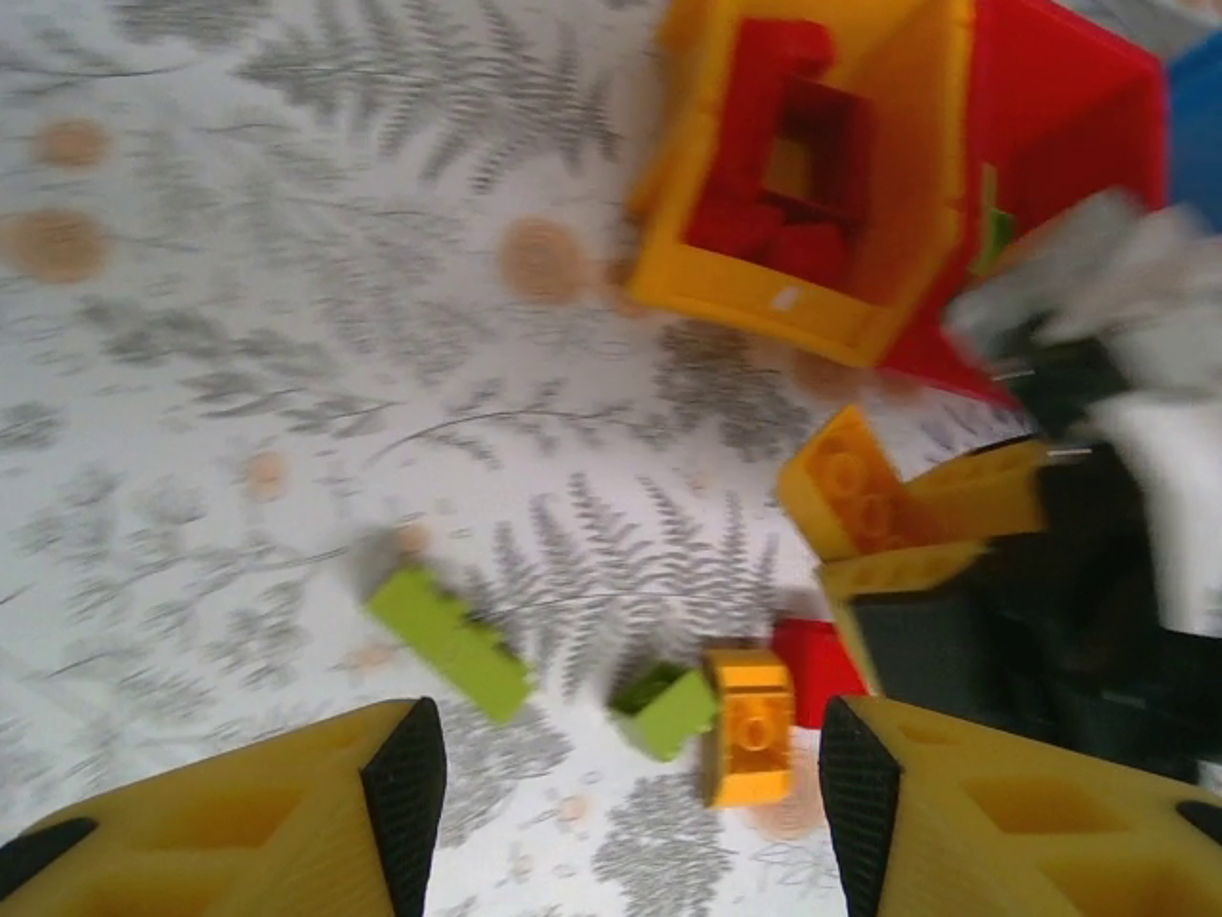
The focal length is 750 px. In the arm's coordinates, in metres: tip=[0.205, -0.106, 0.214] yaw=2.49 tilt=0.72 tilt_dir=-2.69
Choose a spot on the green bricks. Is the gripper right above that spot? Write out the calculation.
Green bricks: pixel (449, 640)
Going straight down, the gripper lands at: (444, 648)
Error right in the picture ≈ 0.002 m
Error up in the picture ≈ 0.003 m
Picture right, in the arm's axes = (cos(yaw), sin(yaw)) = (cos(2.49), sin(2.49)) = (-0.795, 0.606)
Picture up, in the arm's axes = (-sin(yaw), cos(yaw)) = (-0.606, -0.795)
Move = error right · picture right + error up · picture up = 0.002 · (-0.795, 0.606) + 0.003 · (-0.606, -0.795) = (-0.003, -0.001) m
Target = tip + move = (0.205, -0.106) + (-0.003, -0.001) = (0.202, -0.107) m
Distance to move = √((-0.003)² + (-0.001)²) = 0.003 m
Lined up (within 0.02 m)? 0.003 < 0.02, so yes
